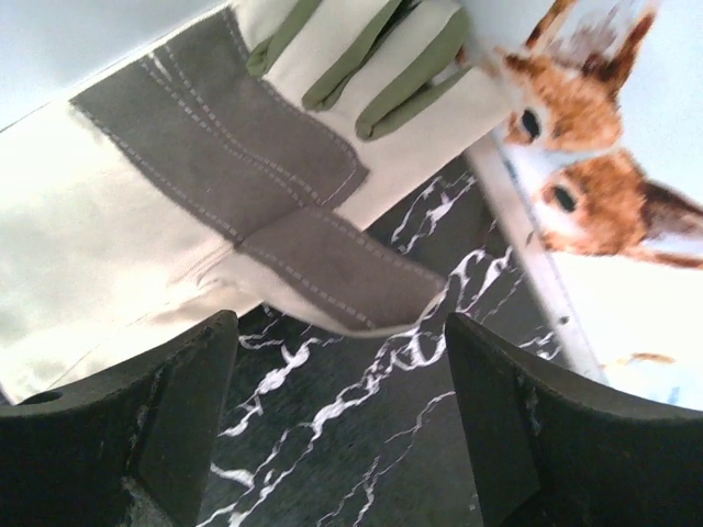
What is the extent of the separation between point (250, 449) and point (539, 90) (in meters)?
0.23

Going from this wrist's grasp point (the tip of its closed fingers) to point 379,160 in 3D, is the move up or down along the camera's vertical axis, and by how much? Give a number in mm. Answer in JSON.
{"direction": "up", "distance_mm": 66}

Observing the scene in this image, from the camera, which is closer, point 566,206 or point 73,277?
point 73,277

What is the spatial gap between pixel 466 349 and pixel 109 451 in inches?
3.71

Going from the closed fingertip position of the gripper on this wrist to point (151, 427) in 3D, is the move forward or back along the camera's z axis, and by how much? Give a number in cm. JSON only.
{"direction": "back", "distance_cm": 6.4}

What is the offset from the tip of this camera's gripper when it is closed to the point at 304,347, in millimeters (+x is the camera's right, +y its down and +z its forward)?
(-18, 20, 57)

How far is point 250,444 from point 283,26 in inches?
7.51

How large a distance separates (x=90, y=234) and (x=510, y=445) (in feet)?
0.54

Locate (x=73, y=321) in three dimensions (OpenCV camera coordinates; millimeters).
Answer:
(-101, 20, 159)

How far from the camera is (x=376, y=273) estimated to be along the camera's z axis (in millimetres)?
147

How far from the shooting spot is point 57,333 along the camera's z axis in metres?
0.16

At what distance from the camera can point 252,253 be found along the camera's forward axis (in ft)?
0.52

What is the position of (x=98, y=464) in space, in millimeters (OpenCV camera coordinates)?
(-39, 31, 67)

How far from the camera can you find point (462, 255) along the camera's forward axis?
235mm

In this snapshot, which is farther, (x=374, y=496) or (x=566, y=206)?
(x=566, y=206)

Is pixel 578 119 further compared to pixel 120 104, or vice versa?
pixel 578 119

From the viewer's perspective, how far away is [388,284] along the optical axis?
14.4cm

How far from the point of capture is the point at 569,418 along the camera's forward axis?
0.07 m

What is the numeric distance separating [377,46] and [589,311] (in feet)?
0.70

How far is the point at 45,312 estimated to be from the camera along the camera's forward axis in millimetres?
160

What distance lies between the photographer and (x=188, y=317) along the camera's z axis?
0.16 m

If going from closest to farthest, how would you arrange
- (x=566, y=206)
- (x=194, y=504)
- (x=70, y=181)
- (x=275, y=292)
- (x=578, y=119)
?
(x=194, y=504)
(x=275, y=292)
(x=70, y=181)
(x=578, y=119)
(x=566, y=206)

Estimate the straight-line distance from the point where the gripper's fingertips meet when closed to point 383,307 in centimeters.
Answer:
1.9

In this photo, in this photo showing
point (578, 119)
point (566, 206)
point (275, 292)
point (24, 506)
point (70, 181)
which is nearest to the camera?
point (24, 506)

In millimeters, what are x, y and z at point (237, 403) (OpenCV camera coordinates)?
(-48, 62, 196)

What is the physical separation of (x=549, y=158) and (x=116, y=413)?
0.24m

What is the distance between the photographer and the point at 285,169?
0.613 ft
